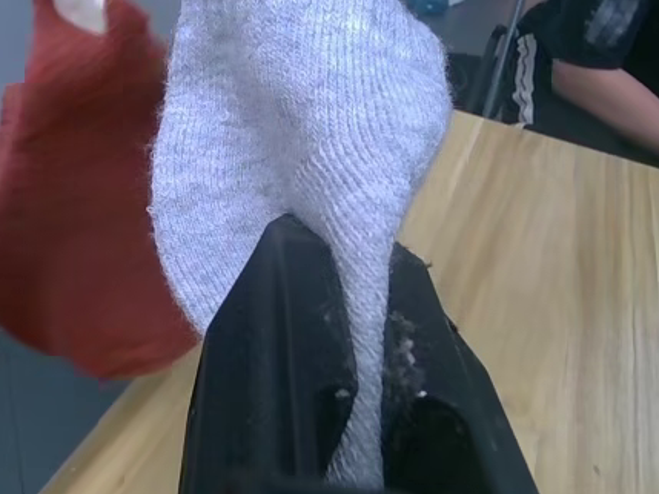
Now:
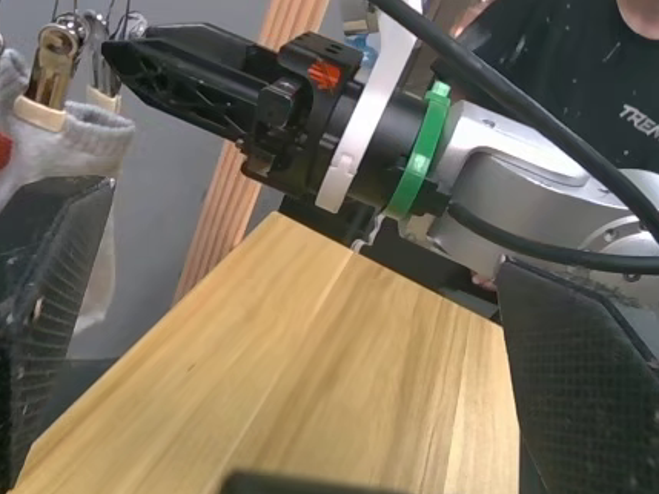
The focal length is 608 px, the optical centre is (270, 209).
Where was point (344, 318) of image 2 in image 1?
[491, 191]
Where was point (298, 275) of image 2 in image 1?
hidden
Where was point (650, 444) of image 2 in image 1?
on the gripper
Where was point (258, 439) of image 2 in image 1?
hidden
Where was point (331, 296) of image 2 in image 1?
[468, 171]
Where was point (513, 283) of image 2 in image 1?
on the gripper
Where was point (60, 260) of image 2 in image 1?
on the gripper
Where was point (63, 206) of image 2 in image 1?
on the gripper
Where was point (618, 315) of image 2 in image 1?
on the gripper
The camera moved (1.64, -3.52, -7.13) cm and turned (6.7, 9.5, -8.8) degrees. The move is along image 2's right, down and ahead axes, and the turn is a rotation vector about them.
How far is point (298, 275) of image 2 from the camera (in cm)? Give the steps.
Match in image 1: hidden, so can't triangulate
Estimated depth ≈ 55.9 cm
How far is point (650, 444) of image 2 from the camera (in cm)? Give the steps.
Match in image 1: it moves with the camera, so can't triangulate
Estimated depth ≈ 6.6 cm
